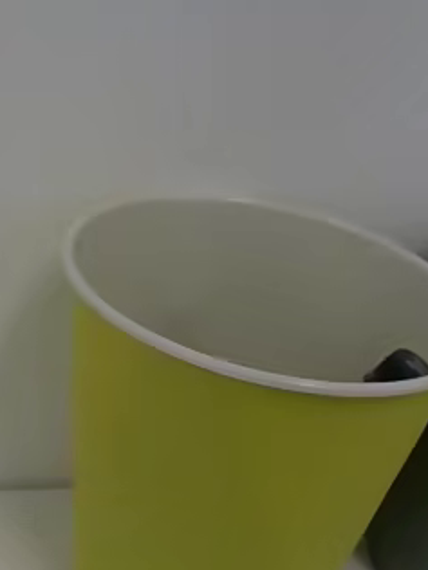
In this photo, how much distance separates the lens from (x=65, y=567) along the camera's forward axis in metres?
0.442

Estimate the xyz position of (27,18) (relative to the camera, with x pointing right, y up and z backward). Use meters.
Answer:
(-0.091, 0.129, -0.357)

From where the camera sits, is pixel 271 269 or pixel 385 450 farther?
pixel 271 269

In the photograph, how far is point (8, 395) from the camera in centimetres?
45.2

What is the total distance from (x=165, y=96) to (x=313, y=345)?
0.179 metres

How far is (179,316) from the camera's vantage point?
0.455 metres

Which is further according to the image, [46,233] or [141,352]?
[46,233]

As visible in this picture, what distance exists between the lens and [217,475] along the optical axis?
0.982 ft

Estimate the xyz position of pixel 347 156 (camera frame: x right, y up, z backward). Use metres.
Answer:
(0.080, 0.076, -0.439)

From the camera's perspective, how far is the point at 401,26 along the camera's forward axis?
0.420 m

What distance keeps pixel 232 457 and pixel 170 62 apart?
21.4 cm

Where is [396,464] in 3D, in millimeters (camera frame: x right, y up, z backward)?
(86, -85, -332)

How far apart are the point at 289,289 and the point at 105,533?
192mm

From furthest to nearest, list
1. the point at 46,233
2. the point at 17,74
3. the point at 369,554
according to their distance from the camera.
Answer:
1. the point at 369,554
2. the point at 46,233
3. the point at 17,74

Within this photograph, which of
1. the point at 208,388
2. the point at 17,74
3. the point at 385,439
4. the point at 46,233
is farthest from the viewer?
the point at 46,233

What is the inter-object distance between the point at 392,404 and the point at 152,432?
3.93 inches

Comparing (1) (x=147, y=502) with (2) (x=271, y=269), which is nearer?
(1) (x=147, y=502)

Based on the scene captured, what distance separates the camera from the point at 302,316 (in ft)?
1.503

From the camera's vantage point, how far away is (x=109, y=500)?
1.109 feet

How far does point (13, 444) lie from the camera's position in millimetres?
472

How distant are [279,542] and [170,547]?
0.052 meters

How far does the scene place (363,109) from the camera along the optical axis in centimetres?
43.1

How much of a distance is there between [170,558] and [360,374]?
0.551ft
